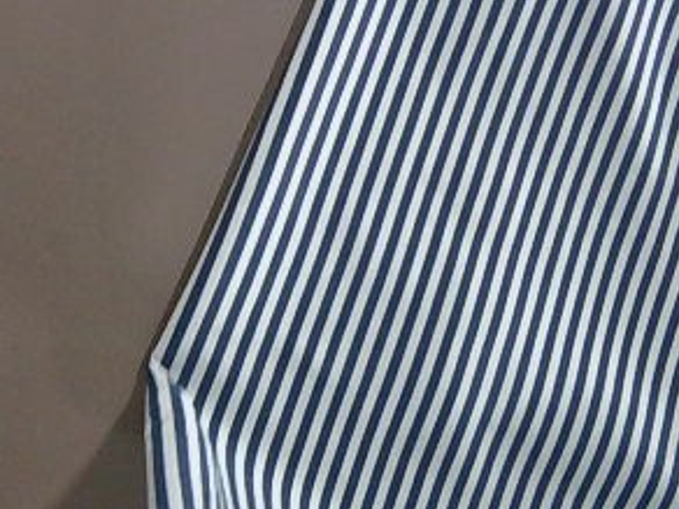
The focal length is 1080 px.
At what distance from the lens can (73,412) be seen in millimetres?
298

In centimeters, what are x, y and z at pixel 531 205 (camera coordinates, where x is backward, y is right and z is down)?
(-32.5, 5.8, -1.5)

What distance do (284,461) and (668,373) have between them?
0.393 ft

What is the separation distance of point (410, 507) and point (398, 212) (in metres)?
0.09

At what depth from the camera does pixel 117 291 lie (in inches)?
11.91

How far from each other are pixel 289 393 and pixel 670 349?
0.12 meters

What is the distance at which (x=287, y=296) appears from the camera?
0.31m

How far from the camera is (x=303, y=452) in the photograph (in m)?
0.31

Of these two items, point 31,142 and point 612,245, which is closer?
point 31,142

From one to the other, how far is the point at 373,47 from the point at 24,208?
0.360ft

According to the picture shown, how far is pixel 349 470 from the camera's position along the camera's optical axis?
308mm

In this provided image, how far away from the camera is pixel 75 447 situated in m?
0.30

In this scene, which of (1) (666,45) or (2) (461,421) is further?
(1) (666,45)

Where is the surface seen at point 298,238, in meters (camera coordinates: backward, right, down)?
(-0.311, -0.012, -0.005)

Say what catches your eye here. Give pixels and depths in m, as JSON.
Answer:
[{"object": "striped cloth", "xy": [656, 238], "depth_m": 0.331}]

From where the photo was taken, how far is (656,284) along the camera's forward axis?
1.082ft

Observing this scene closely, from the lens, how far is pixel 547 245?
32.6 cm
